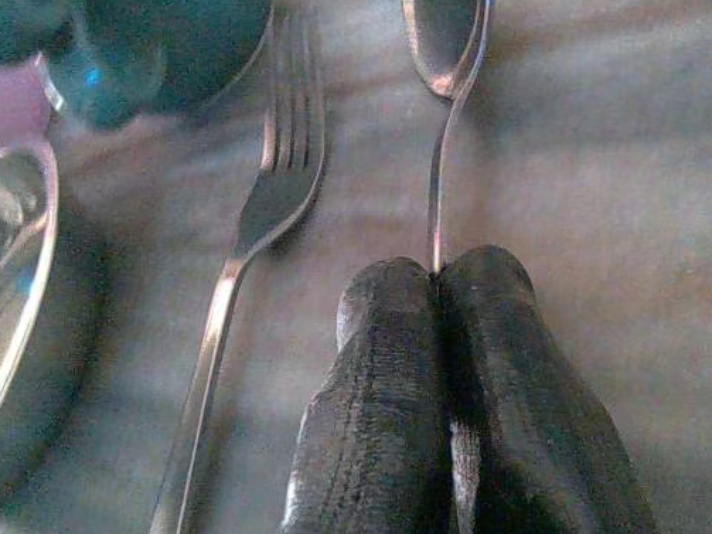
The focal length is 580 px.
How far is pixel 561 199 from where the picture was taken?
0.098 metres

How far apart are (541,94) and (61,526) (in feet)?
0.507

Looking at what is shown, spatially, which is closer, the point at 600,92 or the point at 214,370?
the point at 600,92

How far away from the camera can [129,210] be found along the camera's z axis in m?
0.183

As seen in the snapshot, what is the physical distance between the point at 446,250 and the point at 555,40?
47 mm

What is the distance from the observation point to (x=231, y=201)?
15.1 cm

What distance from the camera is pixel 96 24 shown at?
132 mm

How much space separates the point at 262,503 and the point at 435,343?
5.9 cm

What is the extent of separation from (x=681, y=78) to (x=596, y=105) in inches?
0.56

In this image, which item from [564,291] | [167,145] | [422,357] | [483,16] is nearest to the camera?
[422,357]

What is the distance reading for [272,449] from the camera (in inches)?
4.56

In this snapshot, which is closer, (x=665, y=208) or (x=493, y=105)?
(x=665, y=208)

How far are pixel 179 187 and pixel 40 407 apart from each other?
0.069 meters

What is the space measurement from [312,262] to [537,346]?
0.218 ft

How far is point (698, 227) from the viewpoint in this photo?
0.274ft

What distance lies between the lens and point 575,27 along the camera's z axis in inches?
4.20

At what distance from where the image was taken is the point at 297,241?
13.4 cm

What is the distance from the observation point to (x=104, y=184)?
0.199 metres

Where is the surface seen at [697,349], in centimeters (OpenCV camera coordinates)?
(4.9, 1.2, 7.9)

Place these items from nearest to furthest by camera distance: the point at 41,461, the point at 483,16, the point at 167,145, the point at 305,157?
the point at 483,16 < the point at 305,157 < the point at 41,461 < the point at 167,145

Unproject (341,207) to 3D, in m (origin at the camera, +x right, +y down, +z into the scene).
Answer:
(-0.003, -0.013, 0.128)

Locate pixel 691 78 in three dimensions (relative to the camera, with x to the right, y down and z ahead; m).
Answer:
(0.056, -0.032, 0.091)

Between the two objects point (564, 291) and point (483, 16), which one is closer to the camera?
point (564, 291)
